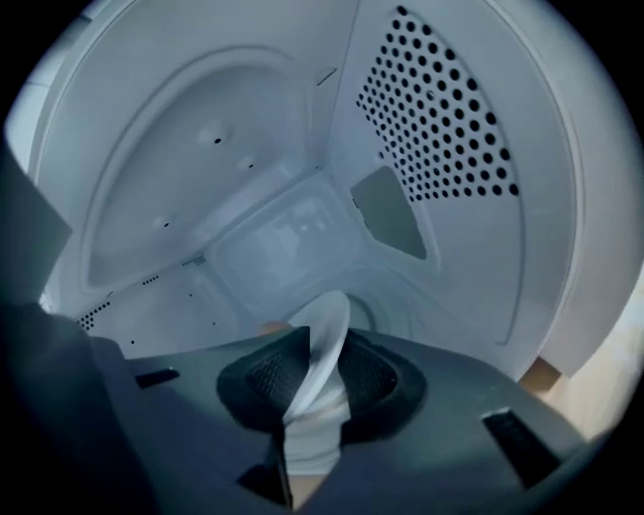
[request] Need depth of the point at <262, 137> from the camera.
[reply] roughly 12 centimetres
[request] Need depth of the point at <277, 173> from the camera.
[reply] roughly 20 centimetres
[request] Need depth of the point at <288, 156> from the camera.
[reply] roughly 18 centimetres
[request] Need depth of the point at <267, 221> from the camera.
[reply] roughly 28 centimetres
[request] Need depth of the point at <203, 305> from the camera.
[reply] roughly 24 centimetres
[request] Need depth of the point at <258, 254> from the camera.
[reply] roughly 30 centimetres
